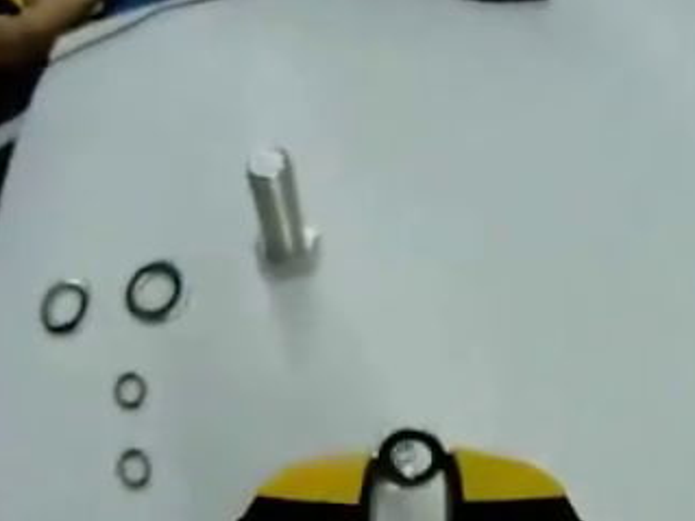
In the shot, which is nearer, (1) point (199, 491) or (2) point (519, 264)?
(1) point (199, 491)

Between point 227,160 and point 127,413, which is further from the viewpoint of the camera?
point 227,160

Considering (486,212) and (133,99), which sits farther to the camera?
(133,99)

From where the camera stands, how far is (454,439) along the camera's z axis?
18.4 centimetres

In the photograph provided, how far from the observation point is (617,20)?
0.39 m

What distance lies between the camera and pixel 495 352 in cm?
20.5

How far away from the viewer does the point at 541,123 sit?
290mm

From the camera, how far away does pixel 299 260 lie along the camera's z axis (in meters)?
0.23

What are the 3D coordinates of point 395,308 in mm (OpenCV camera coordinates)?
(23, 23, 219)

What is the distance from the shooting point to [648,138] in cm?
28.4

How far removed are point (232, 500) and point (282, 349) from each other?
0.07m

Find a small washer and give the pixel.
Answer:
(412, 458)

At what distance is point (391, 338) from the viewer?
0.21 metres

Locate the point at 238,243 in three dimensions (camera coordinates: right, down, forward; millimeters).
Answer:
(-58, -9, 243)

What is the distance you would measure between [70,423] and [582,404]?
24.7 cm

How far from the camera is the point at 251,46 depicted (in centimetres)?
34.7

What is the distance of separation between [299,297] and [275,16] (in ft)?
0.94

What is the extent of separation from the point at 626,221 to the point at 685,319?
0.07 metres
